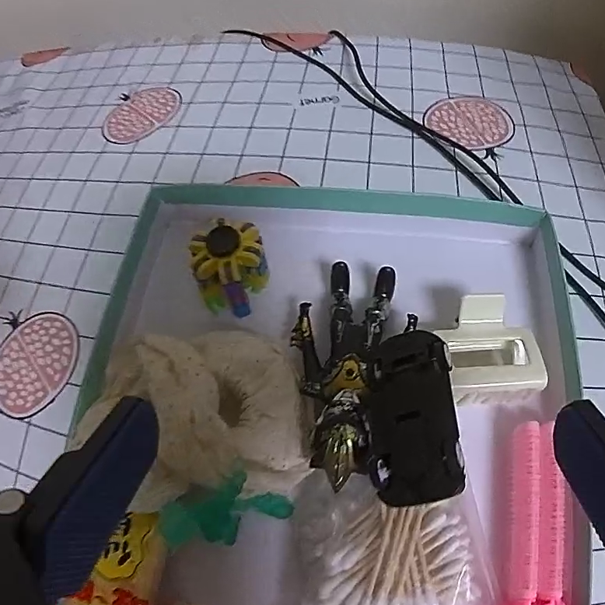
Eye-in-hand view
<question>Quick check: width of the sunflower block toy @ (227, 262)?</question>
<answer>roughly 3.5 cm</answer>
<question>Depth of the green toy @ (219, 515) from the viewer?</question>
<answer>roughly 16.4 cm</answer>
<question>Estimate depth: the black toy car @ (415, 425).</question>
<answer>roughly 17.2 cm</answer>
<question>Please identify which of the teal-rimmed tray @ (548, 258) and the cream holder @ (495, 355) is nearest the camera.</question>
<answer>the cream holder</answer>
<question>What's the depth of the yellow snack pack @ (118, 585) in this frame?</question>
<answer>roughly 14.1 cm</answer>
